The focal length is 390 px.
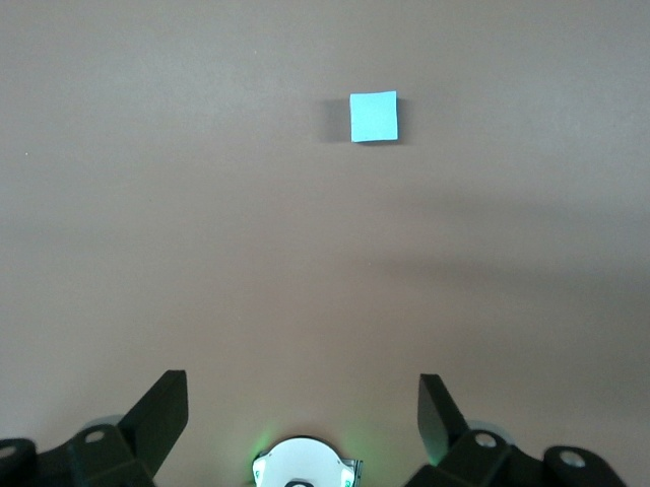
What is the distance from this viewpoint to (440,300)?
0.625m

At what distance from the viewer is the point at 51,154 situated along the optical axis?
594 mm

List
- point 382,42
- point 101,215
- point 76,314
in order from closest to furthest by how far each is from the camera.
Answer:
point 382,42 → point 101,215 → point 76,314

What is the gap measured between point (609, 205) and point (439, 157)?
26.3cm

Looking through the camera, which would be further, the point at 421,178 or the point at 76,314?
the point at 76,314

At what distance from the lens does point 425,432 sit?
0.142 meters

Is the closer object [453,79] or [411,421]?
[453,79]

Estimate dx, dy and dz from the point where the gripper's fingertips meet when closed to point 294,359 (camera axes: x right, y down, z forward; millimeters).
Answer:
(-47, 127, 501)

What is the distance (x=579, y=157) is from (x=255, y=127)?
46.8 centimetres

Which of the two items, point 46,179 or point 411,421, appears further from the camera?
point 411,421

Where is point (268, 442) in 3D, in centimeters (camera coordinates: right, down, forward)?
(-10.8, 35.5, 71.3)

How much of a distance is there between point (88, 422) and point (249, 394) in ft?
1.021

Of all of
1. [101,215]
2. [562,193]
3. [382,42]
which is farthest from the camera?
[101,215]

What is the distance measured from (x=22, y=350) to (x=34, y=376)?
53 mm

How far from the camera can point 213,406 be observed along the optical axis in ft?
2.289

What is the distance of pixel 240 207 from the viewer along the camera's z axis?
0.602 meters

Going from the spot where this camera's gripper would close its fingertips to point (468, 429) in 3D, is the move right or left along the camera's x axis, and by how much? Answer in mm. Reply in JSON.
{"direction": "right", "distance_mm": 52}

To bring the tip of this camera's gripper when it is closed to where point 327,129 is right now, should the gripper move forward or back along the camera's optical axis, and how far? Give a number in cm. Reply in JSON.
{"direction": "forward", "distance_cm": 40.3}

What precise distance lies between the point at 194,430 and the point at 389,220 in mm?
518

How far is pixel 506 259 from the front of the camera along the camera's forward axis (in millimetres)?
603

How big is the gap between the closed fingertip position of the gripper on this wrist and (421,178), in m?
0.469

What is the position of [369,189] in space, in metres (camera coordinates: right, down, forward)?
(0.061, -0.087, 0.586)

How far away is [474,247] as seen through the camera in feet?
1.971

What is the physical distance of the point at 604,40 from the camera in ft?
1.706

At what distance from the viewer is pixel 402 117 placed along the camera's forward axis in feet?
1.829

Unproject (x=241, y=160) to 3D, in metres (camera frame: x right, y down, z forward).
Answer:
(-0.129, -0.129, 0.584)

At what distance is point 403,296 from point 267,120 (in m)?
0.340
